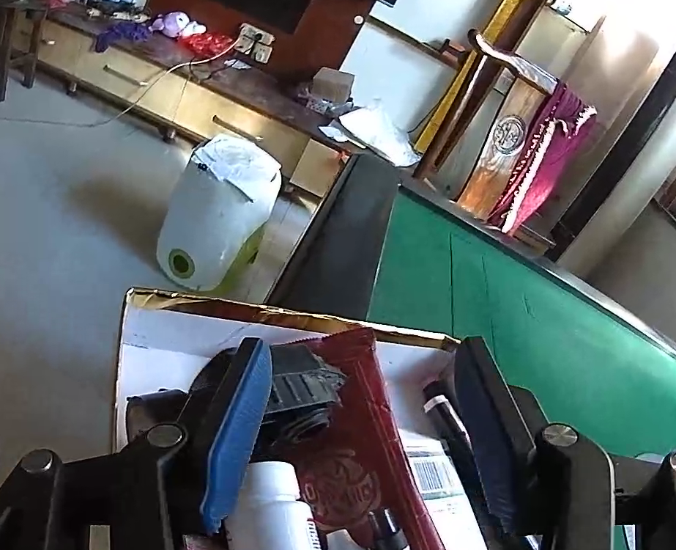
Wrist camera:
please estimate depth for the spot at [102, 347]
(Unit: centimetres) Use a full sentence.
The distance between the lens and the spot at [102, 347] is 96.3 cm.
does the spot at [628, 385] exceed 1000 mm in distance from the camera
no
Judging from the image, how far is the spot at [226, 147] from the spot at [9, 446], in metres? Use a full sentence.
The estimated distance from the spot at [9, 446] to the spot at [226, 147] is 0.932 m.
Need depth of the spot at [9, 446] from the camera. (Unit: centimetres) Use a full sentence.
Relative to the camera, the spot at [9, 446] sits at a depth of 67.1 cm.
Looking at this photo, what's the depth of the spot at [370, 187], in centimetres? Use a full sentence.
From the viewpoint of this photo, the spot at [370, 187] is 50.6 cm away.
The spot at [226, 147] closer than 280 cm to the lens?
yes
